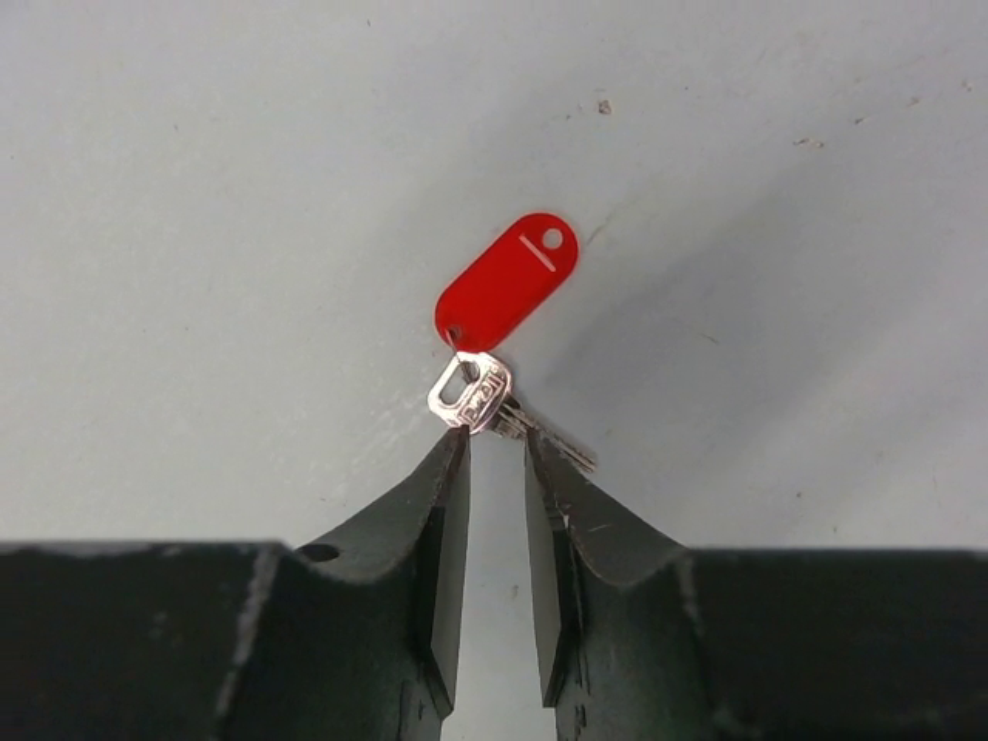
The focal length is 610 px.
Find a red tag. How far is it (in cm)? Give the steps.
Location: (530, 261)
Edges: (447, 342), (565, 224)
Span in the image = sqrt((565 - 447)^2 + (342 - 224)^2) = 167 px
Real span: about 4.9 cm
Distance = focal length * real span / span in the image = 610 * 4.9 / 167 = 17.9 cm
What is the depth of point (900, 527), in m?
0.171
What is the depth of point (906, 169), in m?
0.168
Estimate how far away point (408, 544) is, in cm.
8.0
